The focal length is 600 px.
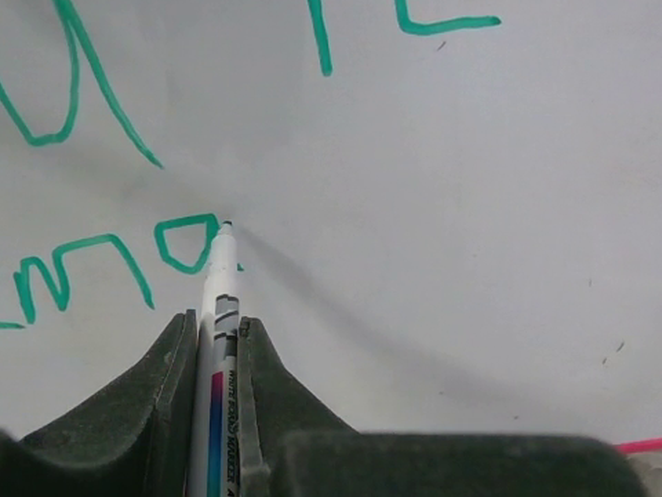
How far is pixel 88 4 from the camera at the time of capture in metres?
0.150

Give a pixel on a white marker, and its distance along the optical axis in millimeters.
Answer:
(219, 285), 155 millimeters

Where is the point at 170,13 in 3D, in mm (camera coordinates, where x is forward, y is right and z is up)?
(155, -43, 63)

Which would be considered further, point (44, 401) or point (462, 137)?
point (44, 401)

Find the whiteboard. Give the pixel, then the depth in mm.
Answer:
(544, 176), 196 mm

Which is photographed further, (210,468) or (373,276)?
(373,276)

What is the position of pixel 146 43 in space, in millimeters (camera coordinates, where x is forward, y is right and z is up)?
(158, -50, 56)

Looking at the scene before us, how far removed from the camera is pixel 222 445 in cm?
10.7

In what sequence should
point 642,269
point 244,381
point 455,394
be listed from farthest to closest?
point 455,394, point 642,269, point 244,381

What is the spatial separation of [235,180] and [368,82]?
0.160ft

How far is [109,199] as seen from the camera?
0.593 ft

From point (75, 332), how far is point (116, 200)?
5.8 centimetres

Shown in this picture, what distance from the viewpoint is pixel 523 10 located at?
0.169 meters

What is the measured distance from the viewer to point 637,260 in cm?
21.9

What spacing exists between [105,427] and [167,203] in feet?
0.385

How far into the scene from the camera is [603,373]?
9.74 inches

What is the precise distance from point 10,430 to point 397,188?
183 mm

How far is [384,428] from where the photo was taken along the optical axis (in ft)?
0.826

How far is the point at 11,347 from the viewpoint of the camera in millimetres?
207
